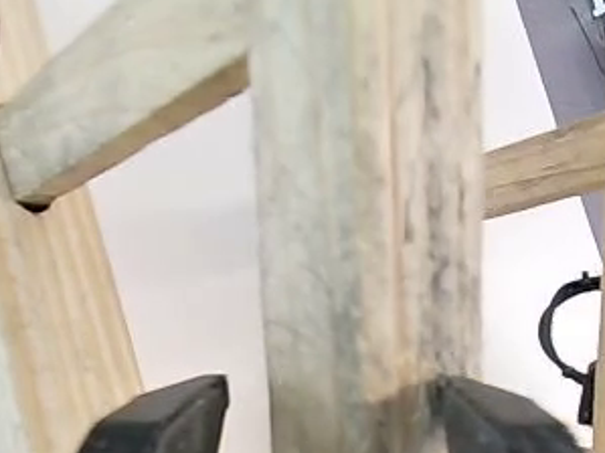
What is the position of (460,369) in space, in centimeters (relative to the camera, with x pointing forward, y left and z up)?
(9.7, -2.6, -2.3)

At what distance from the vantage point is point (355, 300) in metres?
0.088

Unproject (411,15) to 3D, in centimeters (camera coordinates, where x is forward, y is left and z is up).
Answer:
(9.7, -1.6, 3.1)

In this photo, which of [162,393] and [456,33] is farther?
[456,33]

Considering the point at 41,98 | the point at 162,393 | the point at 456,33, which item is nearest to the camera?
the point at 162,393

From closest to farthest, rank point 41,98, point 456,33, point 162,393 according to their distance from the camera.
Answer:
point 162,393, point 456,33, point 41,98

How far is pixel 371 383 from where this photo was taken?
8.9cm

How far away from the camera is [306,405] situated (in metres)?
0.092

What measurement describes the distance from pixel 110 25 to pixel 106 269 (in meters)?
0.070

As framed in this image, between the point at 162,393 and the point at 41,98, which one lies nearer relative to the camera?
the point at 162,393

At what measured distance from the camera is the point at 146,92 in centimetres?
13.4

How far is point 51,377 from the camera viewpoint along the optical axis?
0.154 meters

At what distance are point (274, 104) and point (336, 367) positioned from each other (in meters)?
0.041

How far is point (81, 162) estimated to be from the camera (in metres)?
0.150

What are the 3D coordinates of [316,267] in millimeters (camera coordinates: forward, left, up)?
(92, -2, -6)

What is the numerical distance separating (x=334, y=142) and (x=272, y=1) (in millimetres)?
23

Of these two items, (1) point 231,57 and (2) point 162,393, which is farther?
(1) point 231,57

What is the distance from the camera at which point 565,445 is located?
6.7 cm

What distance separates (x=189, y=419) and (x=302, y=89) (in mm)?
51

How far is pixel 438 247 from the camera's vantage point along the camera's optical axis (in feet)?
0.314

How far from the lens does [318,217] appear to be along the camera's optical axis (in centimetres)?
9.3

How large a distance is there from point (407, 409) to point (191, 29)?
8.2cm
